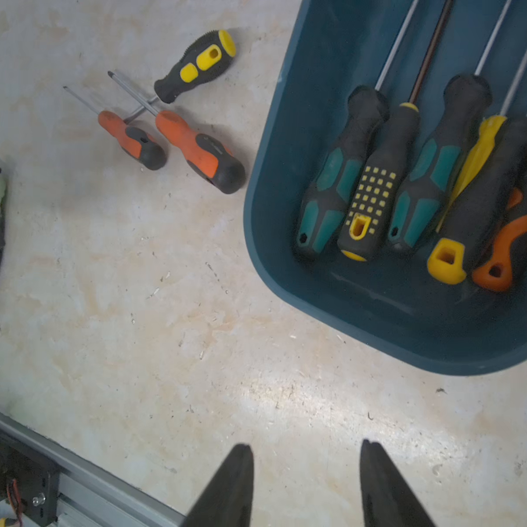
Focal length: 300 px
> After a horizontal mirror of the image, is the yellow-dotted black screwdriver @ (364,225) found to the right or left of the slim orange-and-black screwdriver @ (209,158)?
left
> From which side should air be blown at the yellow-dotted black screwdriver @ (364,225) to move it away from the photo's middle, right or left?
left
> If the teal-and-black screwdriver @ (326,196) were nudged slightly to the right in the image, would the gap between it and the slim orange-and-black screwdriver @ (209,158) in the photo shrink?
no
